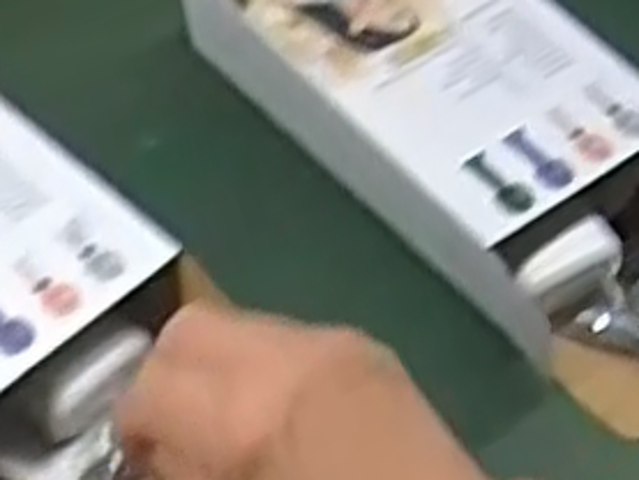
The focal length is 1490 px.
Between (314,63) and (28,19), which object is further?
(28,19)

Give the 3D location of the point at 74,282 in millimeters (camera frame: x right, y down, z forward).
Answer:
(-81, 14, 499)

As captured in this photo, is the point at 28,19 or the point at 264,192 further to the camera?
the point at 28,19

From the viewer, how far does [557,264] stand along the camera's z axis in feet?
1.735

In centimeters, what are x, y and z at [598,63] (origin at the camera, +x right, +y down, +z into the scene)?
(10.4, -6.6, 55.0)

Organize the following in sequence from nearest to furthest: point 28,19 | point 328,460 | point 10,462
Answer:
point 328,460 → point 10,462 → point 28,19

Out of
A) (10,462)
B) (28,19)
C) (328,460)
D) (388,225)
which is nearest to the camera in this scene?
(328,460)

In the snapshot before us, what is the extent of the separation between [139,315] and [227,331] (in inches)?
3.04

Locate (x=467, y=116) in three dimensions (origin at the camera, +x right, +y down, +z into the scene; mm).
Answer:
(54, -45, 538)

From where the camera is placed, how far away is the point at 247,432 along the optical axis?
0.415 metres

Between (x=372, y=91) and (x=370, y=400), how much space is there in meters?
0.151

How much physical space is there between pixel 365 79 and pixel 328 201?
6.1cm

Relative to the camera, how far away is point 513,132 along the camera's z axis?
531mm

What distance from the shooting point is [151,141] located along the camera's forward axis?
605 mm

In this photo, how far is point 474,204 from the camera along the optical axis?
51.2cm

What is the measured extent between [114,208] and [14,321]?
0.053 metres

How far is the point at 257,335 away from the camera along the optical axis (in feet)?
1.448

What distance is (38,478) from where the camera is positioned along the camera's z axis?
50.8 centimetres

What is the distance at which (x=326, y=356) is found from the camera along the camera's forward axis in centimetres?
43.5

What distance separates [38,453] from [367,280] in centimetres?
14.4

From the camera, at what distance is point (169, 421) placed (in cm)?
44.1

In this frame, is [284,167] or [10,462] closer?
[10,462]

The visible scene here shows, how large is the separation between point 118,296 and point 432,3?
0.560ft
